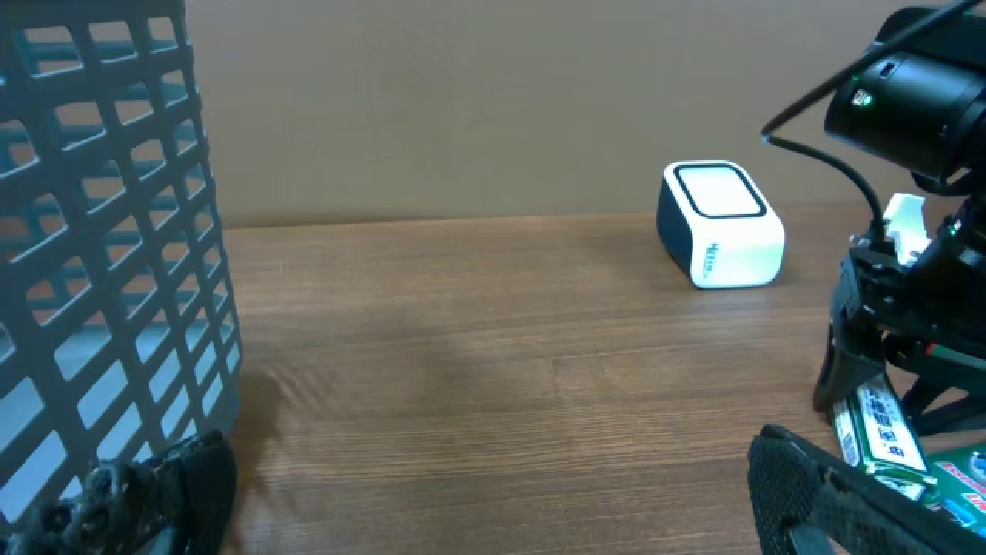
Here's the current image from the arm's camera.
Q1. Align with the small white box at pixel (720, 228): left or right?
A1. right

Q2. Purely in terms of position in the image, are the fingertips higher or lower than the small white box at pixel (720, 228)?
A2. lower

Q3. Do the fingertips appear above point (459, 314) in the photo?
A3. no

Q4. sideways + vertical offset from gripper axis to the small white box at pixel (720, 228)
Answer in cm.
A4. 20.1 cm to the right, 8.5 cm down

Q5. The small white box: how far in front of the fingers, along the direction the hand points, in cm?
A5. 35.3 cm

